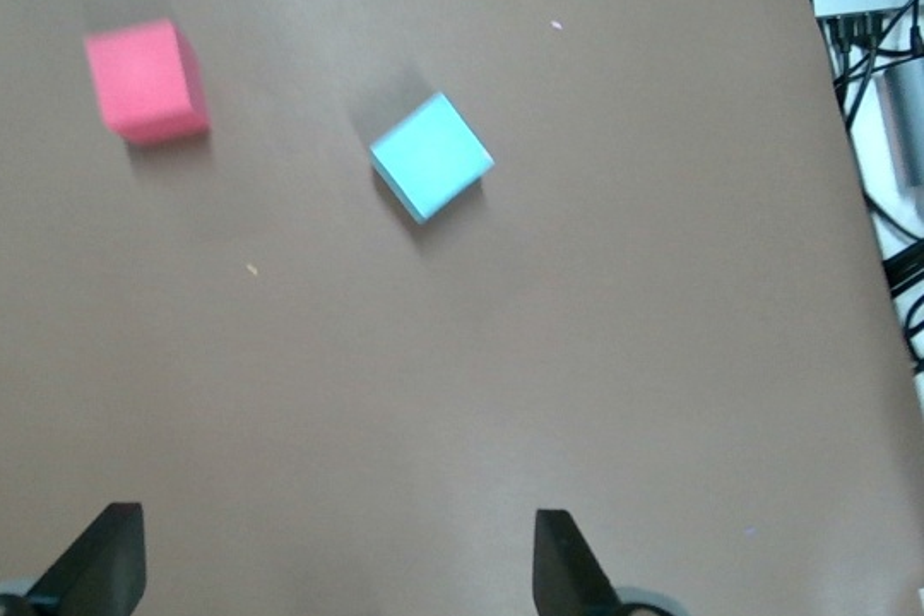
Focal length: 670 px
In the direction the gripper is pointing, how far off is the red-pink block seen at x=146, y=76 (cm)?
28.9

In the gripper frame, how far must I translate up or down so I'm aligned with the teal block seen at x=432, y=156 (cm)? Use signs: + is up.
12.8

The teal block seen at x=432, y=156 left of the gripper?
No.

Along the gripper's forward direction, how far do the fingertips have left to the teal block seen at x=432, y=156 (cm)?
29.2

